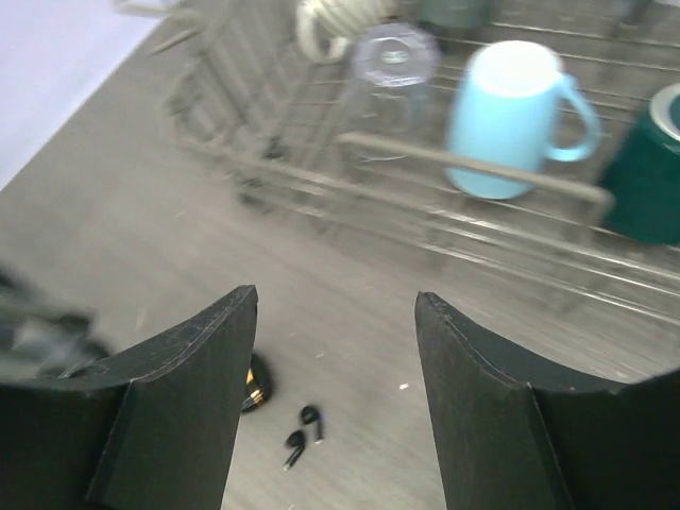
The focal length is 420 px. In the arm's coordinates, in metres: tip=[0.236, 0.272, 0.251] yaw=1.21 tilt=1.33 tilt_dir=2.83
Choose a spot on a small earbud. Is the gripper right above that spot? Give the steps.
Small earbud: pixel (295, 441)
Where the gripper would land: (397, 393)
Offset right in the image ≈ -0.086 m
Offset up in the image ≈ -0.038 m
Image right, in the arm's axes = (cos(yaw), sin(yaw)) = (cos(1.21), sin(1.21)) = (0.353, 0.936)
Image up, in the arm's axes = (-sin(yaw), cos(yaw)) = (-0.936, 0.353)
Move = offset right × image right + offset up × image up = -0.086 × (0.353, 0.936) + (-0.038) × (-0.936, 0.353) = (0.005, -0.094) m
Goal = tip + move = (0.236, 0.272) + (0.005, -0.094) = (0.241, 0.178) m
Length of the move = √(0.005² + (-0.094)²) = 0.094 m
Lined up (within 0.02 m)? 0.094 ≥ 0.02, so no
